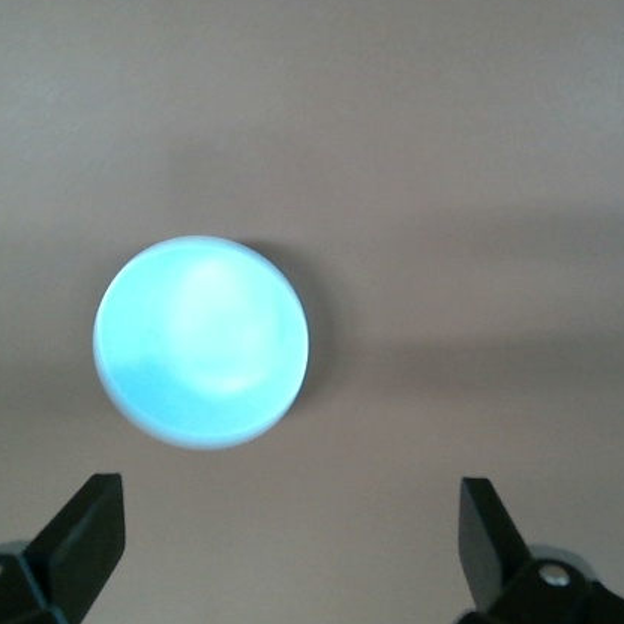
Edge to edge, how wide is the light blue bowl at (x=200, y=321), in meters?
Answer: 0.119 meters.
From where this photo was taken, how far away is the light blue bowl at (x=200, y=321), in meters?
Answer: 0.359 meters.
